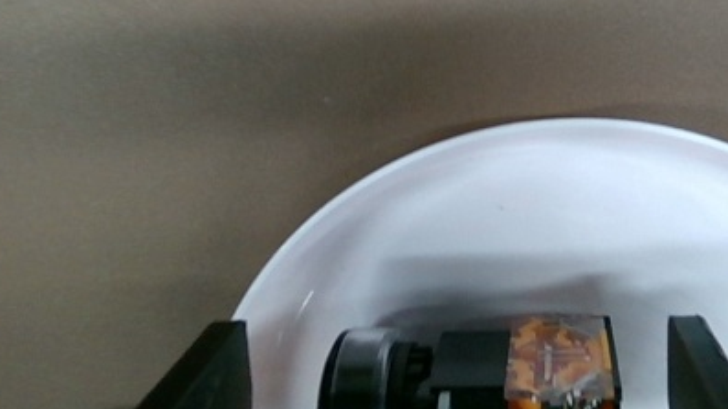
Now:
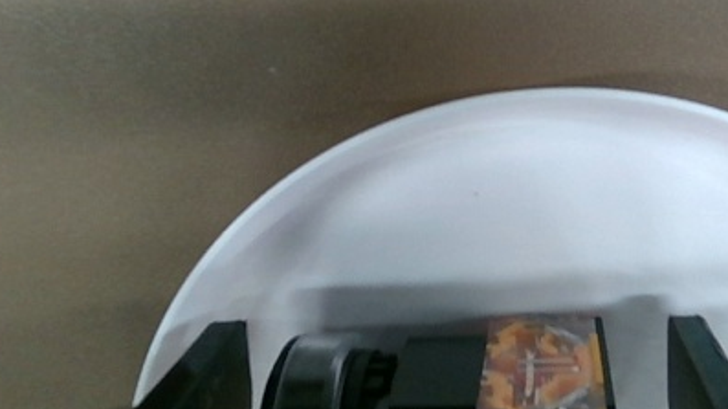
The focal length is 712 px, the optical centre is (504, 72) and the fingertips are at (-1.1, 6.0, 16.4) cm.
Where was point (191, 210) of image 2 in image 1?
[254, 221]
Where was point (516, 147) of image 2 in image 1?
[536, 168]
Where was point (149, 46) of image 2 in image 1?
[220, 79]
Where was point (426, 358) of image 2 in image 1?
[459, 349]
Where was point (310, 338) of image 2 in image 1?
[359, 331]
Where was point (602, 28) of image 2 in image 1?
[610, 63]
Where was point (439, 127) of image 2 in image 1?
[470, 151]
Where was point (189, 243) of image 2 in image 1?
[252, 250]
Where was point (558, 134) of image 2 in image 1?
[573, 157]
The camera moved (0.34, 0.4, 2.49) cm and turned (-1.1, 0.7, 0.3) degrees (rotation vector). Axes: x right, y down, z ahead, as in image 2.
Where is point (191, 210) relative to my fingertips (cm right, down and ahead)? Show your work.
Match in image 1: (254, 221)
Lens distortion: small
With the camera's turn undone = (254, 221) rotated by (1.1, -0.7, -0.3) degrees = (246, 209)
Shift in x = 246 - 191 = 55 px
Pixels from centre = 246 - 504 = -258 px
Depth = (focal length * move right - pixels from centre * move ahead) / shift = (712 * 0.34 - (-258) * 2.49) / 55 = (242.08 - (-642.42)) / 55 = 884.5 / 55 = 16.1 cm
Right of the camera = (x - centre x) * depth / focal length = (191 - 504) * 16.1 / 712 = -7.1 cm
Down from the camera = (y - centre y) * depth / focal length = (210 - 72) * 16.1 / 712 = 3.1 cm
Offset = (right, down, depth) - fingertips = (-7.1, 3.1, 16.1) - (-1.1, 6.0, 16.4) = (-6.0, -2.9, -0.3) cm
Would the fingertips close on that exact spot? no
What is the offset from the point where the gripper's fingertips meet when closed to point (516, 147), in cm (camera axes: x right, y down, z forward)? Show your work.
Match in image 1: (536, 168)
Lens distortion: small
With the camera's turn undone = (536, 168) rotated by (1.1, -0.7, -0.3) degrees = (528, 154)
Shift in x = 528 - 516 = 12 px
Pixels from centre = 528 - 504 = 24 px
Depth = (focal length * move right - pixels from centre * move ahead) / shift = (712 * 0.34 - 24 * 2.49) / 12 = (242.08 - 59.76) / 12 = 182.32 / 12 = 15.2 cm
Right of the camera = (x - centre x) * depth / focal length = (516 - 504) * 15.2 / 712 = 0.3 cm
Down from the camera = (y - centre y) * depth / focal length = (147 - 72) * 15.2 / 712 = 1.6 cm
Offset = (right, down, depth) - fingertips = (0.3, 1.6, 15.2) - (-1.1, 6.0, 16.4) = (1.4, -4.4, -1.2) cm
Would the fingertips close on that exact spot? no
